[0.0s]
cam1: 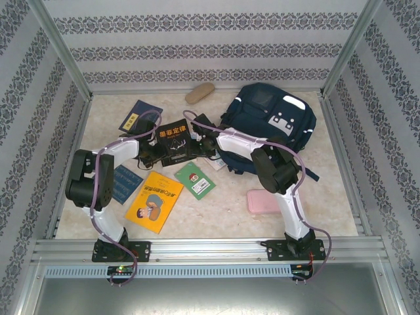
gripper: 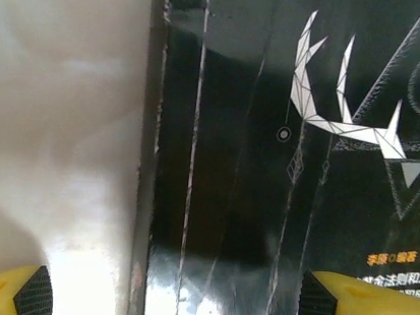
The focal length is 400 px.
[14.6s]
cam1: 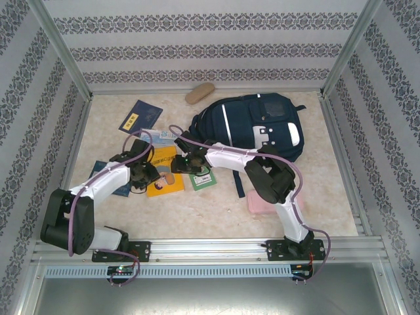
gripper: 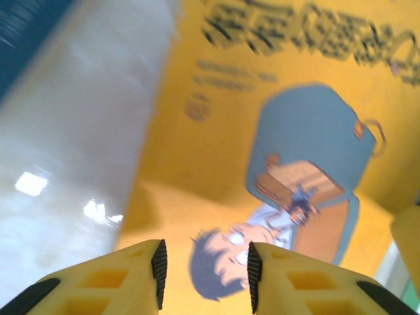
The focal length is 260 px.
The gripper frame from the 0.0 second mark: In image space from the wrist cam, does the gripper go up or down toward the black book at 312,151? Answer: Up.
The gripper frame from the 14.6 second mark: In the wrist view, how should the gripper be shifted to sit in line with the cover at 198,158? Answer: 0.4 cm to the left and 2.3 cm up.
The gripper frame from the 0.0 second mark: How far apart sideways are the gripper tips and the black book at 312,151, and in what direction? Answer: 3.3 cm to the right.
